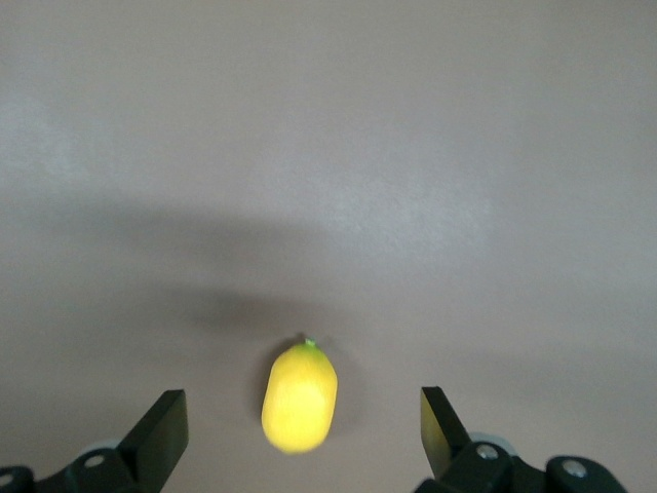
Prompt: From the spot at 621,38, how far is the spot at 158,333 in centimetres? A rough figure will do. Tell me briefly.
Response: roughly 49 centimetres

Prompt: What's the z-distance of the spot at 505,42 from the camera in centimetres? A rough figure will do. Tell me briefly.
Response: Maybe 34 centimetres.

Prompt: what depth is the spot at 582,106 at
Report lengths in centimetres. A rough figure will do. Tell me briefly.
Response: Maybe 35 centimetres.

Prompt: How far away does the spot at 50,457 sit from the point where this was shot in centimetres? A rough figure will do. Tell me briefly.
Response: Around 36 centimetres.

